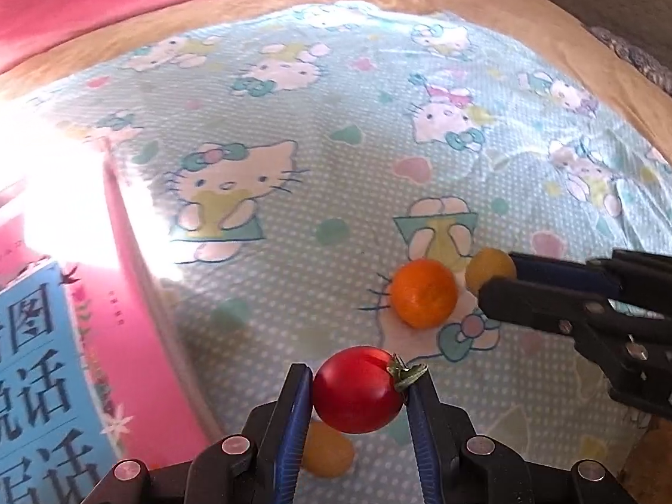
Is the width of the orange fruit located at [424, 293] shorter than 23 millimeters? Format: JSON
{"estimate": false}
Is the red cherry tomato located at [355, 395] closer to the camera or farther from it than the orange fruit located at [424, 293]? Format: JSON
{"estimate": "closer"}
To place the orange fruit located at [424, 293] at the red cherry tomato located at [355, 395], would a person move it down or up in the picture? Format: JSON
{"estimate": "down"}
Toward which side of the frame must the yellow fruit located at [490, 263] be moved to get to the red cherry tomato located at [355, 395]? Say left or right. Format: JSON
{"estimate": "left"}
